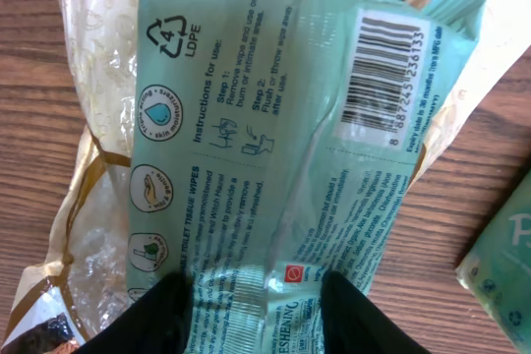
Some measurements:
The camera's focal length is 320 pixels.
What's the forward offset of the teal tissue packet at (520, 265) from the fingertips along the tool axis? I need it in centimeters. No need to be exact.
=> 1 cm
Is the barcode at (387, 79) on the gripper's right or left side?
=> Right
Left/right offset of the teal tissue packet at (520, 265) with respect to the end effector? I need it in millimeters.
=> 92 mm right
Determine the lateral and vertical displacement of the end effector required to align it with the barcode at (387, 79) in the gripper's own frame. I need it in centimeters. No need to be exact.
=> 3 cm right, 6 cm up
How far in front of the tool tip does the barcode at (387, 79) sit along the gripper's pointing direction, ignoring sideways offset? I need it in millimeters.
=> 7 mm
